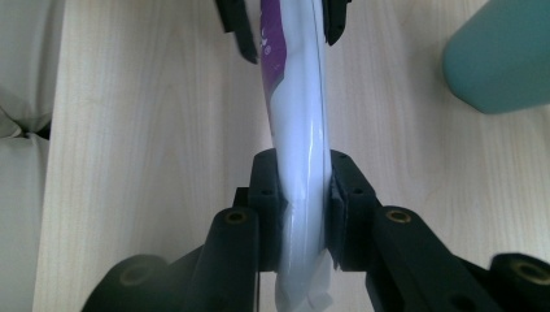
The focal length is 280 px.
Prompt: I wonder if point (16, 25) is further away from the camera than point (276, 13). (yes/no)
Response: yes

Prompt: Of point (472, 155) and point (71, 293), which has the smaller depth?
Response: point (71, 293)

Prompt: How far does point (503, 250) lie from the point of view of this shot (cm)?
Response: 19 cm

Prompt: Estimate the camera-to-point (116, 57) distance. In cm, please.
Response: 19 cm

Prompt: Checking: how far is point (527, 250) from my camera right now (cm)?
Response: 19 cm

